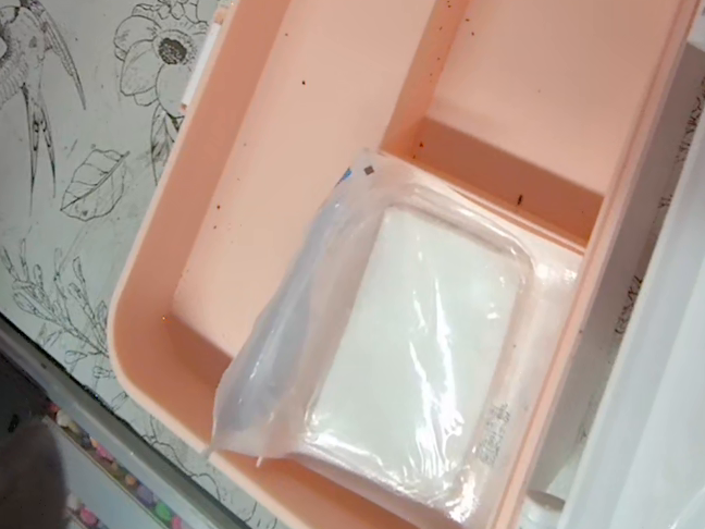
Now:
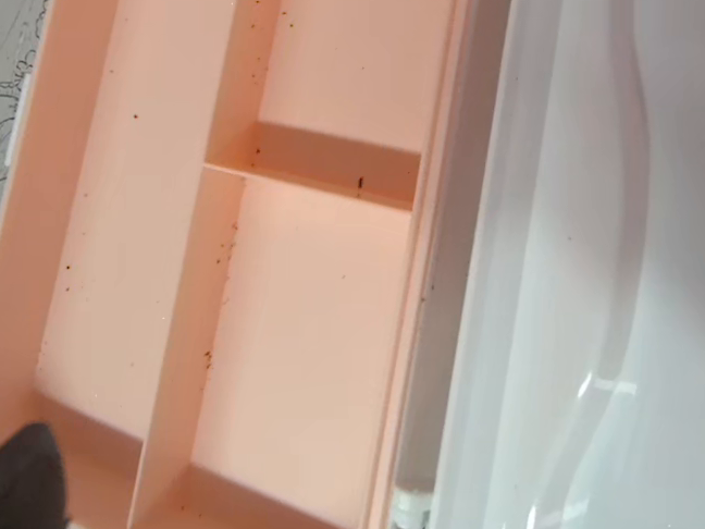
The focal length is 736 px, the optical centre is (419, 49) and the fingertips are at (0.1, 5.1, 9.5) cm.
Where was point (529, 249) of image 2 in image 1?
[692, 305]
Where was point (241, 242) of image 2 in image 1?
[391, 225]
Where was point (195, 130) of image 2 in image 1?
[371, 116]
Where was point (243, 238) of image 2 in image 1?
[392, 222]
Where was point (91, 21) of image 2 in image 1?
out of view
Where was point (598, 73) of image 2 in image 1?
out of view
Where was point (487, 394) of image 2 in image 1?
[629, 434]
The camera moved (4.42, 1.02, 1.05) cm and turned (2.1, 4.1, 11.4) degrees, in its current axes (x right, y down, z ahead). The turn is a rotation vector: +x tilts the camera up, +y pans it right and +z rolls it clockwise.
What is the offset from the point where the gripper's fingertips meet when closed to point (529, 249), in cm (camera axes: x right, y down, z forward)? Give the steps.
In image 1: (692, 305)
Lens distortion: small
With the camera's turn undone = (692, 305) rotated by (-2.1, -4.1, -11.4) degrees = (683, 275)
Shift in x = 683 - 529 = 154 px
Pixels from centre = 683 - 419 = 264 px
Depth = (focal length * move right - pixels from centre * move ahead) / shift = (736 * 4.42 - 264 * 1.05) / 154 = (3253.12 - 277.2) / 154 = 2975.92 / 154 = 19.3 cm
Right of the camera ~ 2.9 cm
Down from the camera ~ 4.9 cm
From the fingertips = (right, down, depth) - fingertips = (2.9, 4.9, 19.3) - (0.1, 5.1, 9.5) = (2.8, -0.2, 9.8) cm
If I closed now, would that point be between the fingertips? no
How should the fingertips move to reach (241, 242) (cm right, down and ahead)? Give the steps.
In image 1: (391, 225)
Lens distortion: small
With the camera's turn undone = (391, 225) rotated by (-2.1, -4.1, -11.4) degrees = (376, 262)
Shift in x = 376 - 241 = 135 px
Pixels from centre = 376 - 419 = -43 px
Depth = (focal length * move right - pixels from centre * move ahead) / shift = (736 * 4.42 - (-43) * 1.05) / 135 = (3253.12 - (-45.15)) / 135 = 3298.27 / 135 = 24.4 cm
Right of the camera ~ -5.9 cm
Down from the camera ~ 6.0 cm
From the fingertips = (right, down, depth) - fingertips = (-5.9, 6.0, 24.4) - (0.1, 5.1, 9.5) = (-6.0, 0.9, 14.9) cm
If I closed now, would that point be between the fingertips? no
